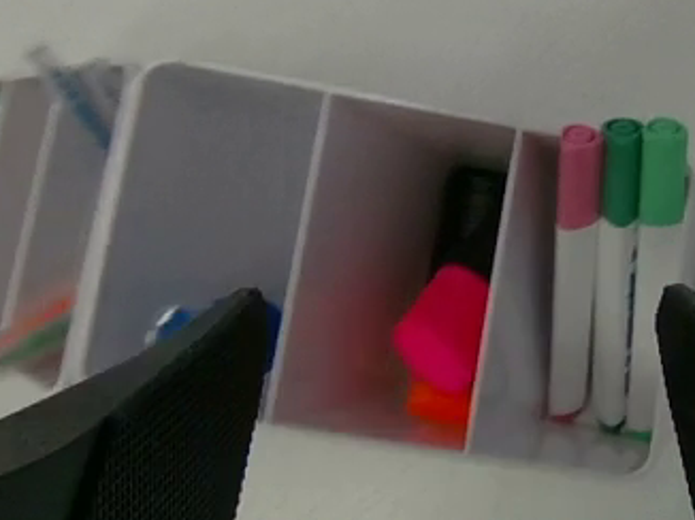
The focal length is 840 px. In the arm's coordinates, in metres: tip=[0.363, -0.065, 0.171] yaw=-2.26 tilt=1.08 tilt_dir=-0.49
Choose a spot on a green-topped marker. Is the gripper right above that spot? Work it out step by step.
Green-topped marker: pixel (617, 235)
Where the gripper would land: (592, 307)
Offset right in the image ≈ 0.009 m
Offset up in the image ≈ 0.020 m
Image right, in the arm's axes = (cos(yaw), sin(yaw)) = (cos(-2.26), sin(-2.26)) = (-0.636, -0.772)
Image up, in the arm's axes = (-sin(yaw), cos(yaw)) = (0.772, -0.636)
Move = offset right × image right + offset up × image up = 0.009 × (-0.636, -0.772) + 0.020 × (0.772, -0.636) = (0.010, -0.020) m
Target = tip + move = (0.363, -0.065) + (0.010, -0.020) = (0.373, -0.085) m
Length of the move = √(0.010² + (-0.020)²) = 0.022 m
Lined up (within 0.02 m)? 0.022 ≥ 0.02, so no
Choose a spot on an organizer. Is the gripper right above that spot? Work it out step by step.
Organizer: pixel (342, 165)
Where the gripper would land: (592, 307)
Offset right in the image ≈ -0.066 m
Offset up in the image ≈ 0.040 m
Image right, in the arm's axes = (cos(yaw), sin(yaw)) = (cos(-2.26), sin(-2.26)) = (-0.636, -0.772)
Image up, in the arm's axes = (-sin(yaw), cos(yaw)) = (0.772, -0.636)
Move = offset right × image right + offset up × image up = -0.066 × (-0.636, -0.772) + 0.040 × (0.772, -0.636) = (0.073, 0.026) m
Target = tip + move = (0.363, -0.065) + (0.073, 0.026) = (0.436, -0.039) m
Length of the move = √(0.073² + 0.026²) = 0.077 m
Lined up (within 0.02 m)? 0.077 ≥ 0.02, so no
